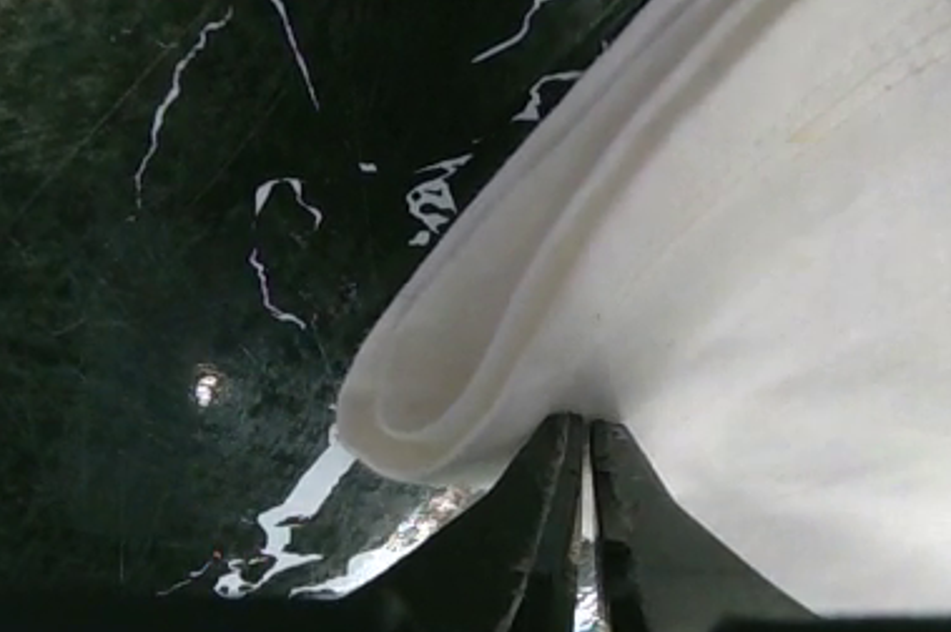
How far are the gripper fingertips from the cloth located at (859, 229) (cm)?

About 5.1 cm straight-line.

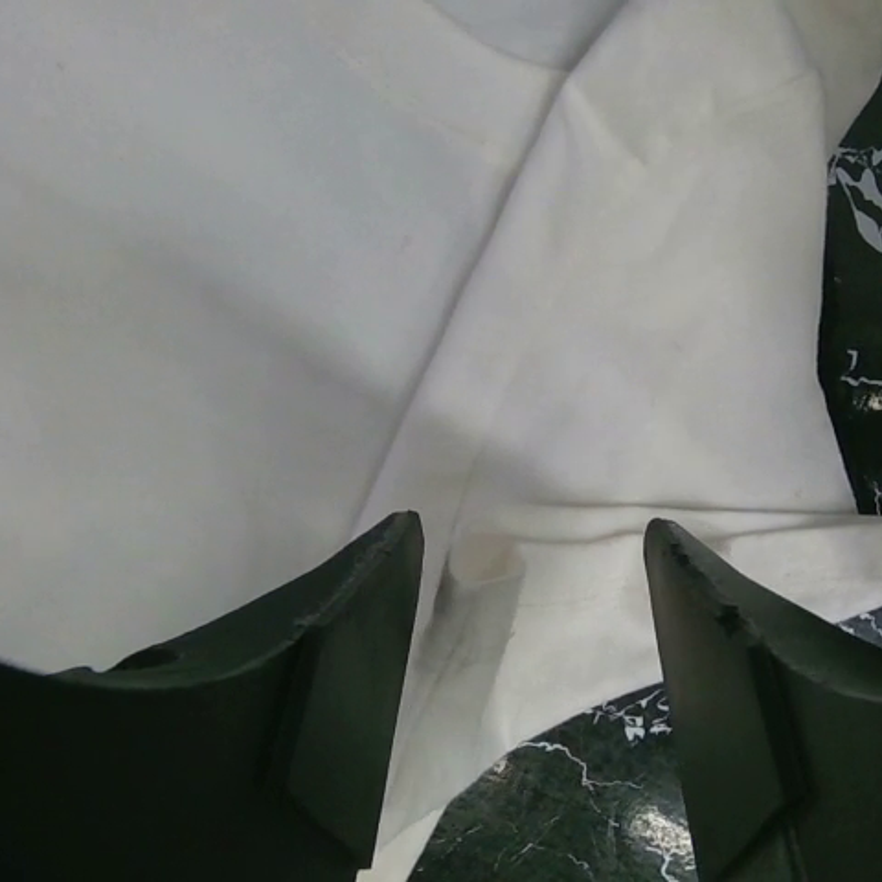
How far are the gripper fingertips from the cloth located at (309, 267) (cm)?

About 8.5 cm straight-line.

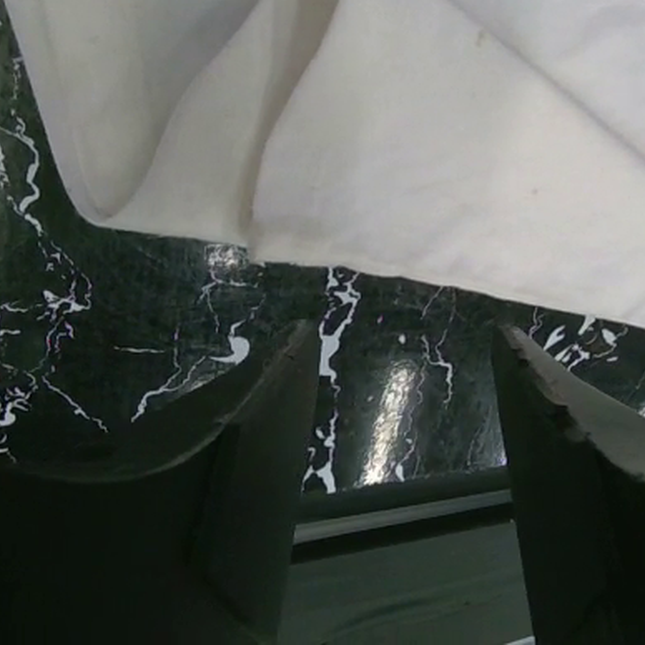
How far are the gripper fingertips from the cloth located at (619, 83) (cm)?

About 14.0 cm straight-line.

